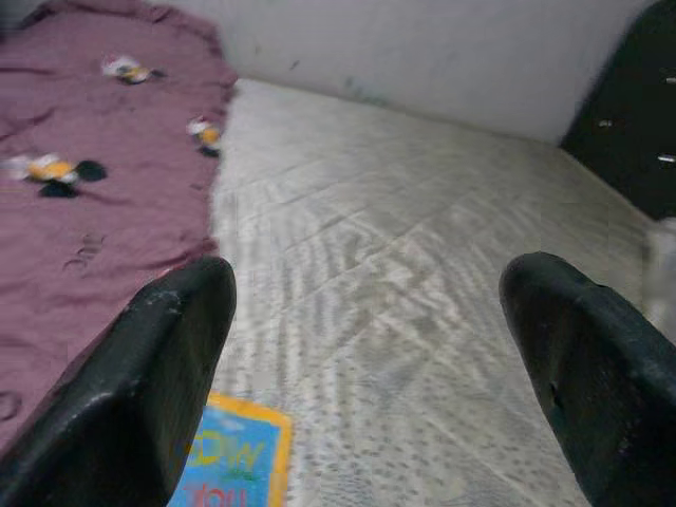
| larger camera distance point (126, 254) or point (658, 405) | point (126, 254) |
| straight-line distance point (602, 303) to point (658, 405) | 2 cm |
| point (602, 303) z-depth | 7 cm |
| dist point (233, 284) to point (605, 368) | 8 cm |
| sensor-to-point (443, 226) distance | 87 cm |
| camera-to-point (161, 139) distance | 79 cm |
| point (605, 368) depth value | 6 cm |
